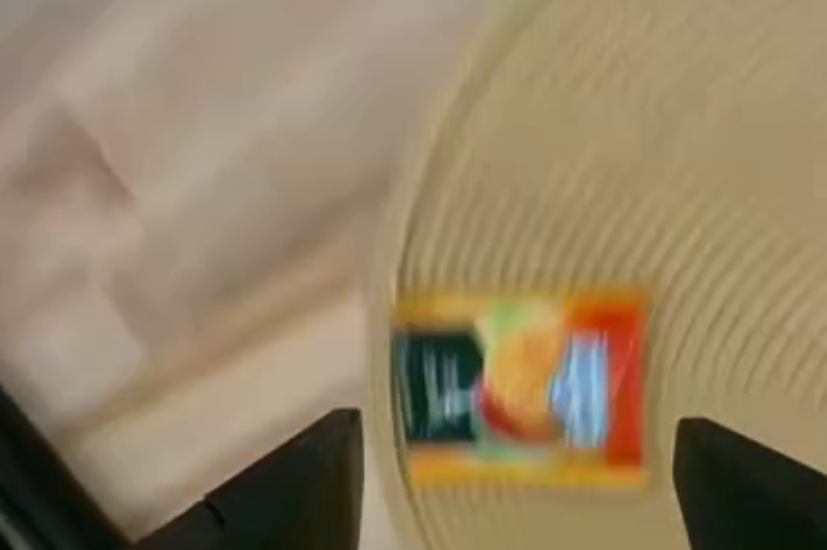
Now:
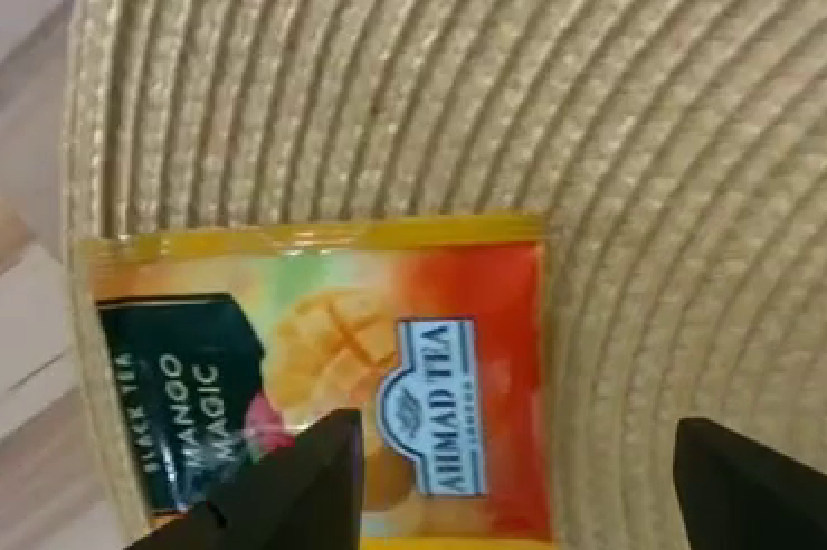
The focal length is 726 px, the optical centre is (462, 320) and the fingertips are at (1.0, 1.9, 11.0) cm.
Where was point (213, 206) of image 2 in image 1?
[462, 278]
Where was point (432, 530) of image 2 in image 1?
[570, 468]
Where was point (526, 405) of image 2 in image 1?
[629, 394]
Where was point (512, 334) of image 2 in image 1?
[623, 353]
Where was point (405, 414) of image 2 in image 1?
[563, 397]
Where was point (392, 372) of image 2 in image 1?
[556, 372]
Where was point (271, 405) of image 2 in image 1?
[486, 391]
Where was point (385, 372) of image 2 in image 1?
[552, 372]
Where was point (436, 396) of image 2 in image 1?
[581, 387]
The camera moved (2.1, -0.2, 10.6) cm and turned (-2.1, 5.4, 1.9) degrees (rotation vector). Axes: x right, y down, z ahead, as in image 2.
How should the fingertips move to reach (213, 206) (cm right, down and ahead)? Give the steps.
Match in image 1: (462, 278)
Lens distortion: small
Corrected for the turn = (462, 278) rotated by (2.1, -5.4, -1.9) degrees = (391, 252)
Disparity in x = 391 − 213 = 178 px
Pixels from centre = 391 − 462 = -71 px
Depth = (focal length × move right − pixels from centre × move ahead) ÷ disparity = (726 × 2.1 − (-71) × 10.6) ÷ 178 = (1524.6 − (-752.6)) ÷ 178 = 2277.2 ÷ 178 = 12.8 cm
Right of the camera = (x − centre x) × depth ÷ focal length = (213 − 462) × 12.8 ÷ 726 = -4.4 cm
Down from the camera = (y − centre y) × depth ÷ focal length = (206 − 320) × 12.8 ÷ 726 = -2.0 cm
Offset = (right, down, depth) − fingertips = (-4.4, -2.0, 12.8) − (1.0, 1.9, 11.0) = (-5.4, -3.9, 1.8) cm
If I closed now, would that point be between the fingertips? no
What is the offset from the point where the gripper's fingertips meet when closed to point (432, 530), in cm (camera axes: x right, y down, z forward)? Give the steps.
Match in image 1: (570, 468)
Lens distortion: small
Corrected for the turn = (570, 468) rotated by (2.1, -5.4, -1.9) degrees = (505, 437)
Disparity in y = 437 − 530 = -93 px
Pixels from centre = 437 − 320 = 117 px
Depth = (focal length × move down − pixels from centre × move ahead) ÷ disparity = (726 × (-0.2) − 117 × 10.6) ÷ (-93) = (-145.2 − 1240.2) ÷ (-93) = -1385.4 ÷ (-93) = 14.9 cm
Right of the camera = (x − centre x) × depth ÷ focal length = (432 − 462) × 14.9 ÷ 726 = -0.6 cm
Down from the camera = (y − centre y) × depth ÷ focal length = (530 − 320) × 14.9 ÷ 726 = 4.3 cm
Offset = (right, down, depth) − fingertips = (-0.6, 4.3, 14.9) − (1.0, 1.9, 11.0) = (-1.6, 2.4, 3.9) cm
If I closed now, would that point be between the fingertips? no
